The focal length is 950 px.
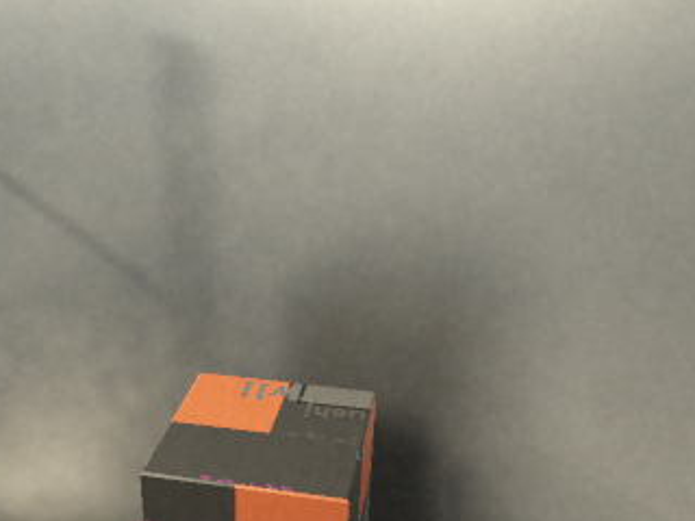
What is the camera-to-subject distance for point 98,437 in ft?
1.528

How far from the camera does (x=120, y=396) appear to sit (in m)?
0.449

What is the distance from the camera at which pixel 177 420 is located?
0.332 metres

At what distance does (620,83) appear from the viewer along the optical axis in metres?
0.314

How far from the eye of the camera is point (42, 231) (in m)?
0.434

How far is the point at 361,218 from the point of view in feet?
1.197
